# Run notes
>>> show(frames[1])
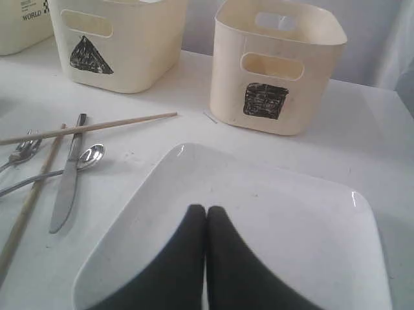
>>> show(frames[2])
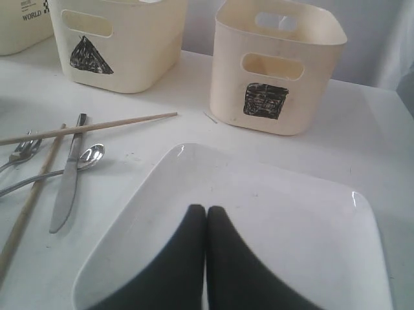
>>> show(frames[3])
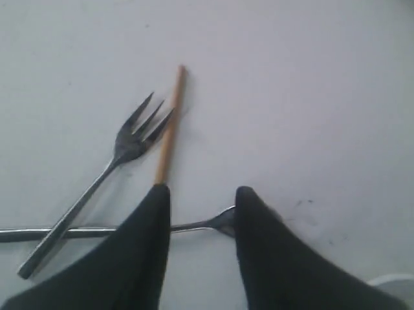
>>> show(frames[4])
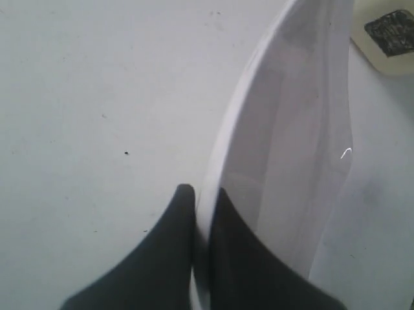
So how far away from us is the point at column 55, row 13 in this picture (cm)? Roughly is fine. 27 cm
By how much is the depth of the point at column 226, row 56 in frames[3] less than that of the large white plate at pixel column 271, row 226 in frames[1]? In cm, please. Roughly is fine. 10 cm
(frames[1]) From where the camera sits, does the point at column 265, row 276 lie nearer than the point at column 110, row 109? Yes
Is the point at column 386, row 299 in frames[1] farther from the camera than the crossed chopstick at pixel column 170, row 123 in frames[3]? Yes
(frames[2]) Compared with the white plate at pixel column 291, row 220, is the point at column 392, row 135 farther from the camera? Yes
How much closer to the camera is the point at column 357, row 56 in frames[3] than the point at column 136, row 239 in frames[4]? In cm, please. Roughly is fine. 4 cm
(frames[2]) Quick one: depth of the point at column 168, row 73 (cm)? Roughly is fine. 63 cm
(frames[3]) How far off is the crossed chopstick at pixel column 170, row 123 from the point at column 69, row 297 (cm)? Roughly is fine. 17 cm
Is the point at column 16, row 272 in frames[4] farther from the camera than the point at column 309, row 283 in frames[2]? No
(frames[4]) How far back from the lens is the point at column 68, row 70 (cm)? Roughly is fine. 27 cm
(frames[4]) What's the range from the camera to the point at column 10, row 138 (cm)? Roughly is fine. 25 cm
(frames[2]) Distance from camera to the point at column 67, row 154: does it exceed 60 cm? No
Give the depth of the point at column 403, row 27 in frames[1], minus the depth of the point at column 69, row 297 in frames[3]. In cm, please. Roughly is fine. 60 cm
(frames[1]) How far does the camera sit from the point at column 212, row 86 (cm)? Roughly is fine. 48 cm
